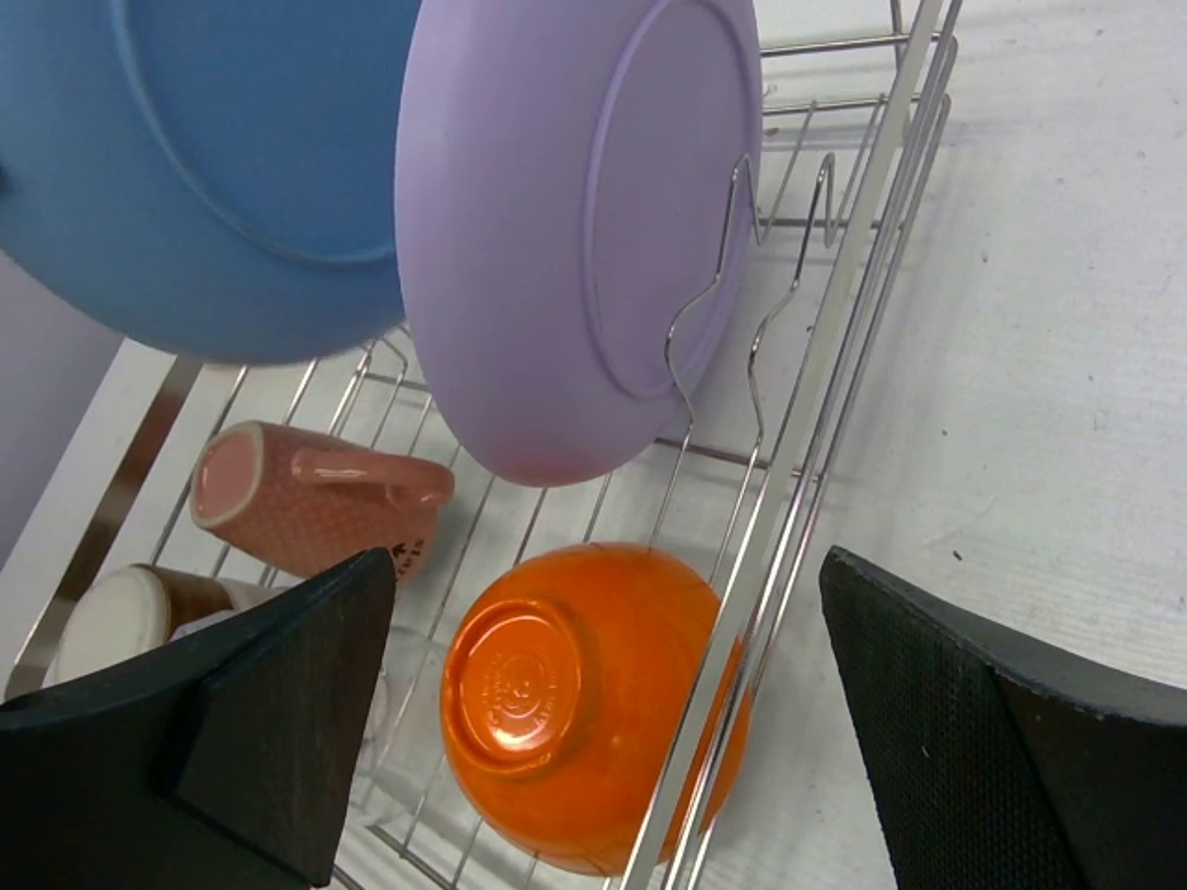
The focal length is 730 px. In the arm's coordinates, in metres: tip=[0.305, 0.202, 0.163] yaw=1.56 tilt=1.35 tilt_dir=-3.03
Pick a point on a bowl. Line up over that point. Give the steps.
Bowl: pixel (575, 657)
Going straight down, the gripper lands at: (805, 657)
Offset right in the image ≈ -0.047 m
Offset up in the image ≈ -0.008 m
Image right, in the arm's axes = (cos(yaw), sin(yaw)) = (cos(1.56), sin(1.56)) = (0.011, 1.000)
Image up, in the arm's axes = (-sin(yaw), cos(yaw)) = (-1.000, 0.011)
Move = offset right × image right + offset up × image up = -0.047 × (0.011, 1.000) + (-0.008) × (-1.000, 0.011) = (0.007, -0.047) m
Target = tip + move = (0.305, 0.202) + (0.007, -0.047) = (0.312, 0.155) m
Length of the move = √(0.007² + (-0.047)²) = 0.048 m
Lined up to begin with (within 0.02 m)? 0.048 ≥ 0.02, so no
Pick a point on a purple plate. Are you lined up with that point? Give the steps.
Purple plate: pixel (575, 134)
Going straight down, the gripper lands at: (805, 657)
Offset right in the image ≈ 0.005 m (measured parallel to the ground, though from here the point appears left of the landing spot)
Offset up in the image ≈ 0.094 m
Image right, in the arm's axes = (cos(yaw), sin(yaw)) = (cos(1.56), sin(1.56)) = (0.011, 1.000)
Image up, in the arm's axes = (-sin(yaw), cos(yaw)) = (-1.000, 0.011)
Move = offset right × image right + offset up × image up = 0.005 × (0.011, 1.000) + 0.094 × (-1.000, 0.011) = (-0.094, 0.006) m
Target = tip + move = (0.305, 0.202) + (-0.094, 0.006) = (0.211, 0.208) m
Length of the move = √((-0.094)² + 0.006²) = 0.094 m
Lined up (within 0.02 m)? 0.094 ≥ 0.02, so no
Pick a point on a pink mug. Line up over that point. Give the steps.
Pink mug: pixel (303, 499)
Going straight down, the gripper lands at: (805, 657)
Offset right in the image ≈ -0.164 m
Offset up in the image ≈ 0.059 m
Image right, in the arm's axes = (cos(yaw), sin(yaw)) = (cos(1.56), sin(1.56)) = (0.011, 1.000)
Image up, in the arm's axes = (-sin(yaw), cos(yaw)) = (-1.000, 0.011)
Move = offset right × image right + offset up × image up = -0.164 × (0.011, 1.000) + 0.059 × (-1.000, 0.011) = (-0.061, -0.163) m
Target = tip + move = (0.305, 0.202) + (-0.061, -0.163) = (0.244, 0.039) m
Length of the move = √((-0.061)² + (-0.163)²) = 0.174 m
Lined up to begin with (within 0.02 m)? 0.174 ≥ 0.02, so no
